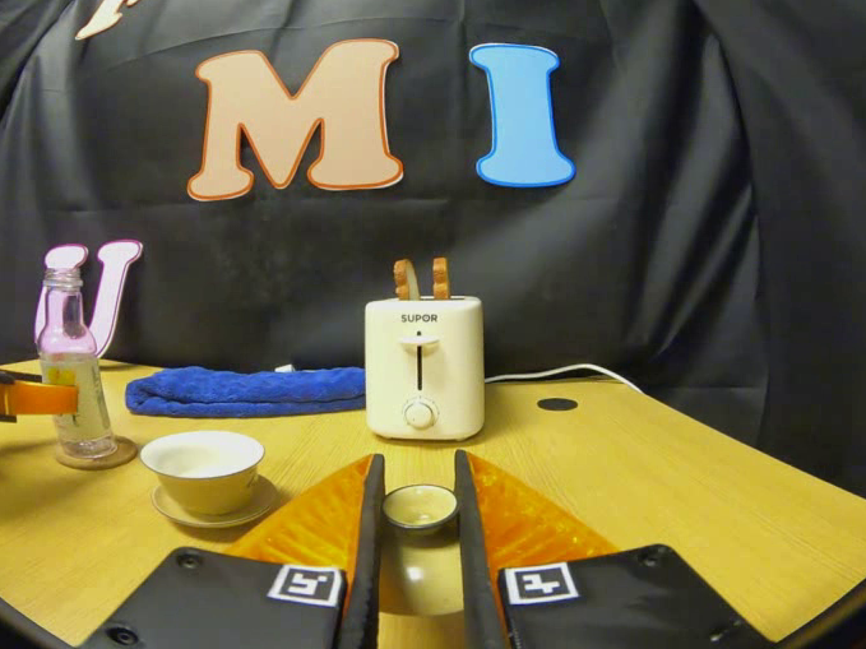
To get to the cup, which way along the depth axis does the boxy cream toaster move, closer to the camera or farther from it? Closer.
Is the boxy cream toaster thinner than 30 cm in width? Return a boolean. True
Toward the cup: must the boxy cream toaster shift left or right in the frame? Left.
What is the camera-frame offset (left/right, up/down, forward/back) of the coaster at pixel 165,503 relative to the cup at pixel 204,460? Left 2.6 cm, down 3.2 cm, back 3.3 cm.
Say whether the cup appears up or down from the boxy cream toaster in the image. Down.
